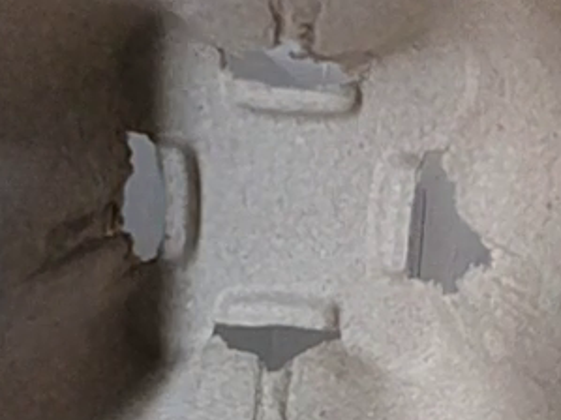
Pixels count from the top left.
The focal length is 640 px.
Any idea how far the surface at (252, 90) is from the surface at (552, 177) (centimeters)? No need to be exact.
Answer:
5 cm
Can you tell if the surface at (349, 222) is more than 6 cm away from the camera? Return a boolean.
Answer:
true
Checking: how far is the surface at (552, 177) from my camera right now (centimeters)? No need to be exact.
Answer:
8 cm
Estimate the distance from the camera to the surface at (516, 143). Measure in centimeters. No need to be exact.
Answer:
8 cm
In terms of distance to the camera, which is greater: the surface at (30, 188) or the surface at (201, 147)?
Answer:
the surface at (201, 147)
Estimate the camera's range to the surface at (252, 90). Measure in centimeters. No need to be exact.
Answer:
10 cm
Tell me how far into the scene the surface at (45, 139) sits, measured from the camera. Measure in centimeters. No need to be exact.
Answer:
8 cm
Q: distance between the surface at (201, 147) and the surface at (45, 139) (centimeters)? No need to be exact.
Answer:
3 cm
